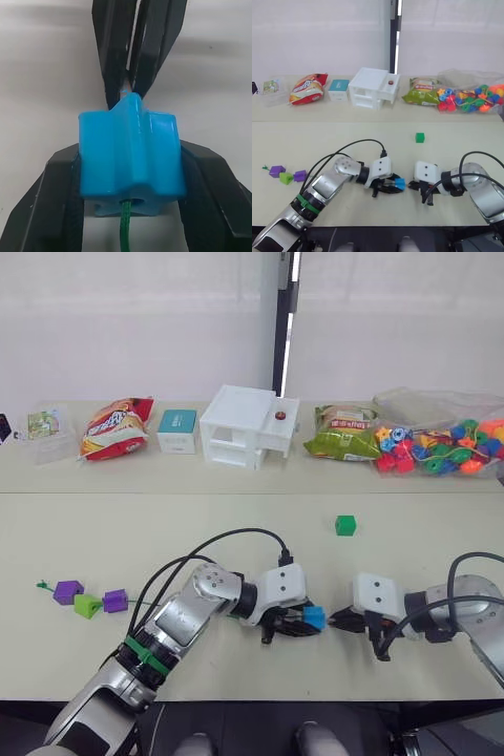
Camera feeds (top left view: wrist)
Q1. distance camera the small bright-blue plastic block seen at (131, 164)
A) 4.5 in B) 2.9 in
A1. B)

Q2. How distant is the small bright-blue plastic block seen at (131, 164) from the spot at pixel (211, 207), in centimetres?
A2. 2.2 cm

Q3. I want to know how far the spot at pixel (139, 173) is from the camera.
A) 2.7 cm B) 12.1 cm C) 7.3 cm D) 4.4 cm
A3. C)

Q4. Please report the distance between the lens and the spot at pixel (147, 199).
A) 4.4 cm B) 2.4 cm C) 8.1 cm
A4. C)

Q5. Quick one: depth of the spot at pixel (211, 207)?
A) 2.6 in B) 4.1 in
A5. A)

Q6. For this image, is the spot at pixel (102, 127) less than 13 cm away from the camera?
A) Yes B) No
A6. A)

